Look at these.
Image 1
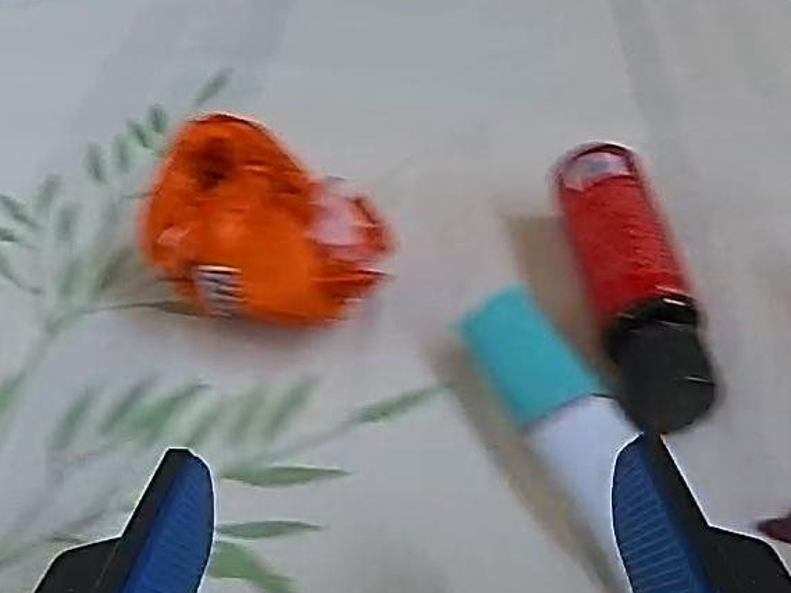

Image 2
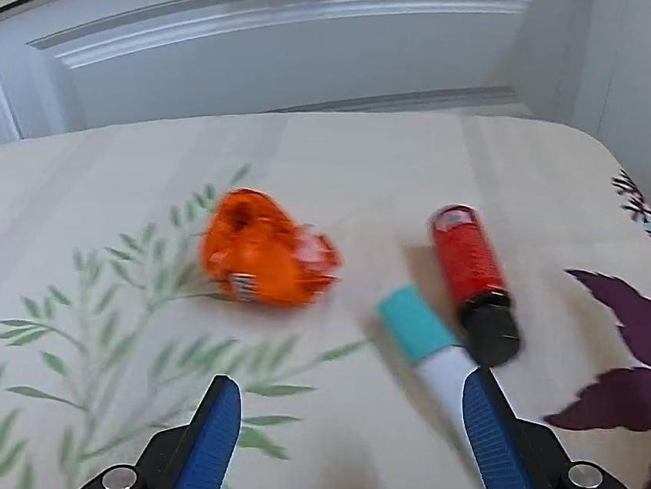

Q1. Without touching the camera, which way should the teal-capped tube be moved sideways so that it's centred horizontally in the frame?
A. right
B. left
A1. B

